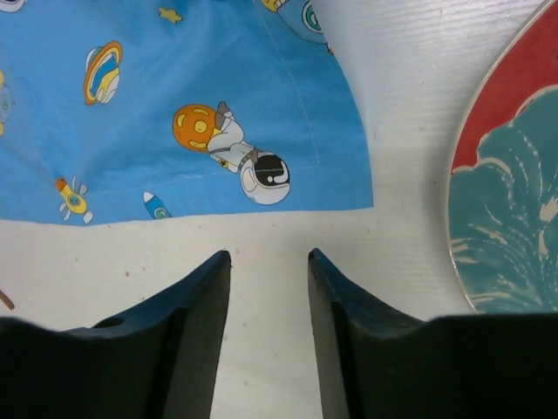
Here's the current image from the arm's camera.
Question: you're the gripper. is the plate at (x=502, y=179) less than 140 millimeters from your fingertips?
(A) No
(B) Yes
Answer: (B)

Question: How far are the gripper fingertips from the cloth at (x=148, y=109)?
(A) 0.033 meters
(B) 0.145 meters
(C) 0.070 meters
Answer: (B)

